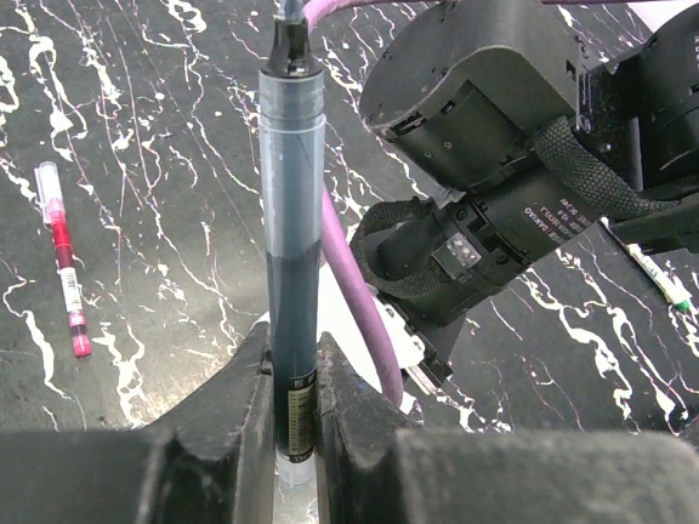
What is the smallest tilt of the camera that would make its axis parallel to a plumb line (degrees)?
around 31°

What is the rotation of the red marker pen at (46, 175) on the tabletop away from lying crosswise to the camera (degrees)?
around 69°

